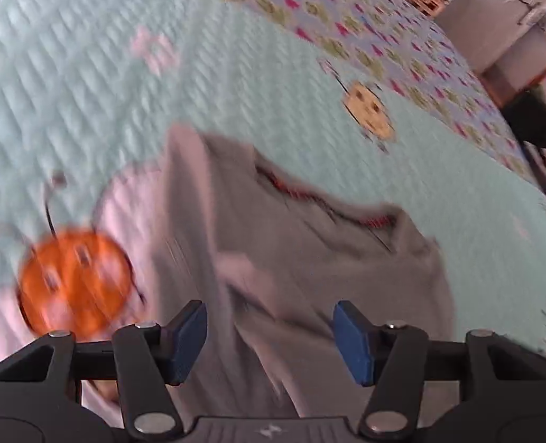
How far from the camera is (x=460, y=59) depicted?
1.040 meters

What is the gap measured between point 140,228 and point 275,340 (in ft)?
0.316

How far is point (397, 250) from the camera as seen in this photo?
0.314 m

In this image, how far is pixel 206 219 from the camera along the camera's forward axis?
0.225 meters

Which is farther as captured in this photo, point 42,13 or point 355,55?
point 355,55

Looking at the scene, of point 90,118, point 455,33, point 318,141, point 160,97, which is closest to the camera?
point 90,118

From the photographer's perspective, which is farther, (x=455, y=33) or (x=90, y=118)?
(x=455, y=33)

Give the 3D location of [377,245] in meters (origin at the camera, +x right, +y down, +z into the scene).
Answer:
(0.083, 0.019, 0.306)

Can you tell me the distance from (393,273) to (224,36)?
0.927 ft

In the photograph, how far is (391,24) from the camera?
2.696 ft

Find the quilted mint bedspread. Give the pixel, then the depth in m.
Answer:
(11,77), 0.210 m

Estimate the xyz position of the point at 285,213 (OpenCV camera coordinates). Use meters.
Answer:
(0.008, -0.005, 0.262)

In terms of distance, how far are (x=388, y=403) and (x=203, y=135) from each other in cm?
22.4

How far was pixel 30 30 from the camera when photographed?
0.238m

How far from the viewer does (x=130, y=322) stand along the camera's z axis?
0.183 metres

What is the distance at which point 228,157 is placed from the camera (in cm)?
26.1

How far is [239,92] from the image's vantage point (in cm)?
33.2

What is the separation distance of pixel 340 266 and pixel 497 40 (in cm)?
251.3
